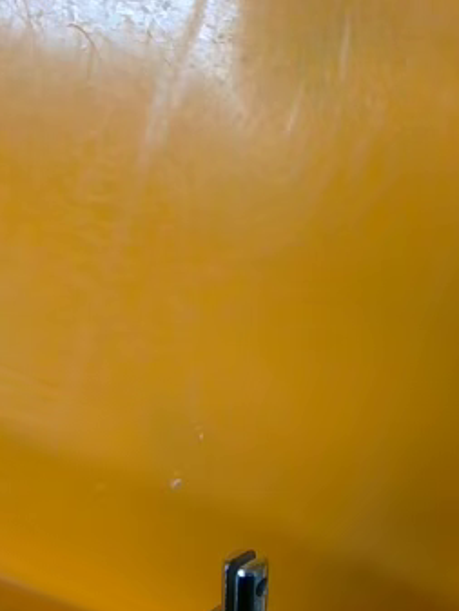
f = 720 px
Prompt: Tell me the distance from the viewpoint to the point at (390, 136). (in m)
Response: That's 0.184 metres.

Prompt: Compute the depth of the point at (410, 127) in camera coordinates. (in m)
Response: Maybe 0.183 metres.

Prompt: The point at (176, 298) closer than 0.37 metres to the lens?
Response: Yes

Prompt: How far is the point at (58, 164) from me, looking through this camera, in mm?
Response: I'd estimate 193 millimetres.

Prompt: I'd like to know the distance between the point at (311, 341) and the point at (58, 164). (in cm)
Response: Around 8.4 centimetres, point to point.

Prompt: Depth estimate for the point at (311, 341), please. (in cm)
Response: About 20.0 centimetres.

